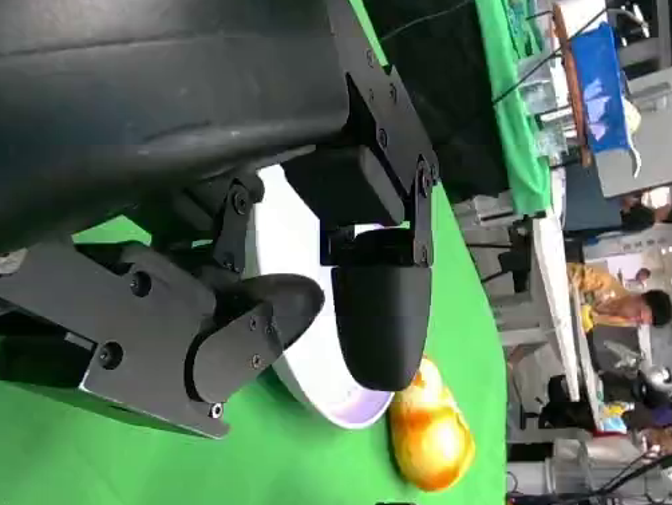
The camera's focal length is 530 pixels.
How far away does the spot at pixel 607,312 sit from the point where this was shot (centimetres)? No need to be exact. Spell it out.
Two hundred sixty-two centimetres.
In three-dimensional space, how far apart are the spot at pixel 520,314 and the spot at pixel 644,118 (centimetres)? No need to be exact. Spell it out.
Sixty-five centimetres.
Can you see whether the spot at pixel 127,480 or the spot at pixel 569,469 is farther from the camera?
The spot at pixel 569,469.
